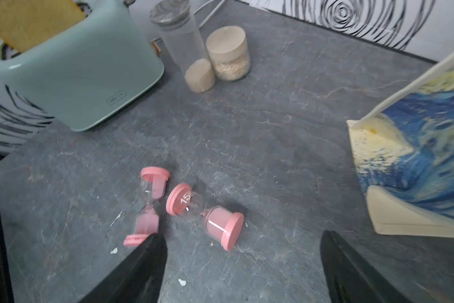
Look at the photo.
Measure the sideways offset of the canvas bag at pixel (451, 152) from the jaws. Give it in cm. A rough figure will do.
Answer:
Looks like 19 cm right.
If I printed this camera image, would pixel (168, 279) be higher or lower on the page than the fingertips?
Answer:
In the camera image, pixel (168, 279) appears lower than the fingertips.
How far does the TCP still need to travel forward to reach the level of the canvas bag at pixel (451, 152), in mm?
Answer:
91 mm or so.
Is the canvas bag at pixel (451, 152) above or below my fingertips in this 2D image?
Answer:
In the 2D image, the canvas bag at pixel (451, 152) is above the fingertips.
